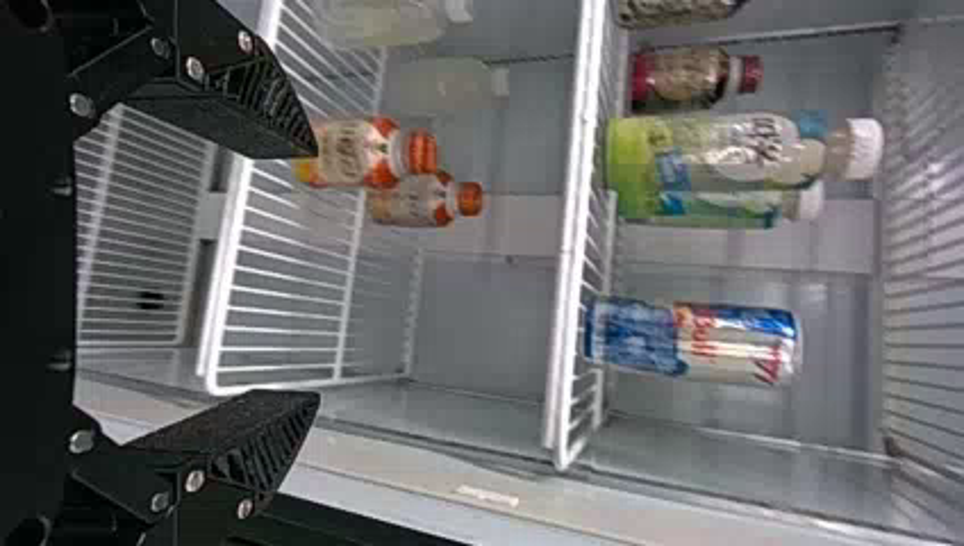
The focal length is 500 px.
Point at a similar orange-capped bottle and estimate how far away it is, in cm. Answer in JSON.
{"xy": [369, 153], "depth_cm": 42.3}
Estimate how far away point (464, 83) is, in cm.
56.0
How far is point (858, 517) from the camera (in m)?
0.286
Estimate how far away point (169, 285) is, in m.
0.828
